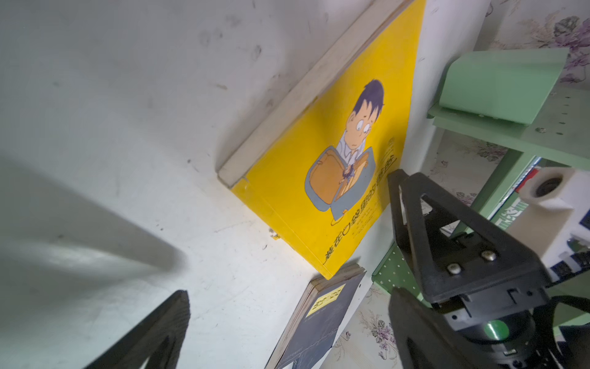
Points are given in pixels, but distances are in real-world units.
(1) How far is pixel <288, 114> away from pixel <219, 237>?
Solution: 0.071 m.
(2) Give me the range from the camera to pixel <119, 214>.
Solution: 0.074 m.
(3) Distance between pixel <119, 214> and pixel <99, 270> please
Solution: 0.023 m.
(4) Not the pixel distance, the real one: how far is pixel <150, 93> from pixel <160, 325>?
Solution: 0.075 m.
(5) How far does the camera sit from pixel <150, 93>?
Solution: 0.066 m.
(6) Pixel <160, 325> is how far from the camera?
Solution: 0.075 m.
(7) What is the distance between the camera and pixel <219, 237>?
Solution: 0.114 m.
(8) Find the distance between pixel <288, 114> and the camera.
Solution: 0.099 m.
